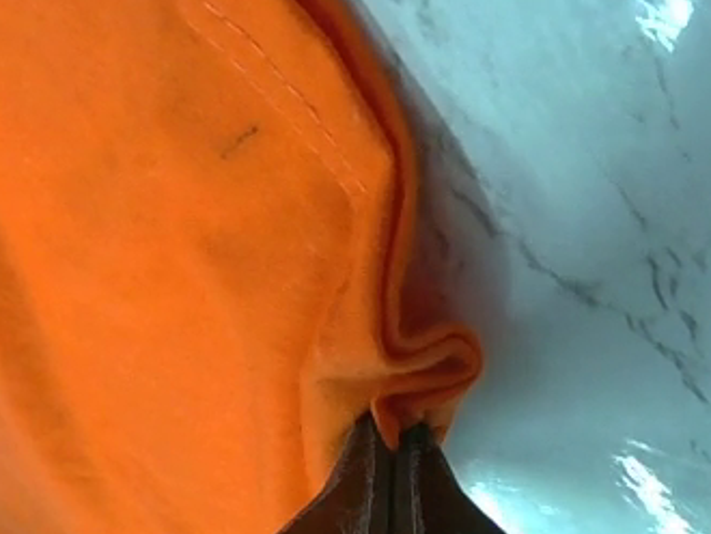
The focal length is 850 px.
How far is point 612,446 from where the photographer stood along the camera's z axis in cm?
12.2

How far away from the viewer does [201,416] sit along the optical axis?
0.618 ft

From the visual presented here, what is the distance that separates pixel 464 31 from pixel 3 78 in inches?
3.93

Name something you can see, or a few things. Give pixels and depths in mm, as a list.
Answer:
- orange hem (423, 369): 127 mm

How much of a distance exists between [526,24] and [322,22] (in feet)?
0.093

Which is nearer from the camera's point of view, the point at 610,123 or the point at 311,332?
the point at 610,123

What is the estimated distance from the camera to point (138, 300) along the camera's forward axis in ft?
0.578

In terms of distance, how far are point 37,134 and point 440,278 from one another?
3.46 inches

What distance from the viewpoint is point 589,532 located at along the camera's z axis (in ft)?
0.449

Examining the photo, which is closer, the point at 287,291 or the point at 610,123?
the point at 610,123

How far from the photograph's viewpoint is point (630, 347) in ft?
0.360

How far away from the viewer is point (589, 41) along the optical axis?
0.297 ft

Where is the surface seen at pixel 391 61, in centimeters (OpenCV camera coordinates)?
(0.5, -2.6, 10.8)

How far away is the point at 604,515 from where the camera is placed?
13.2cm

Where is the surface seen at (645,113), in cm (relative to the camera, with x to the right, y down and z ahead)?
(3.2, -1.7, 9.1)

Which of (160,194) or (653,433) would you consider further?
(160,194)

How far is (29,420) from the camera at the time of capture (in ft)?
0.780

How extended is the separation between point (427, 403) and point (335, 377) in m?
0.017
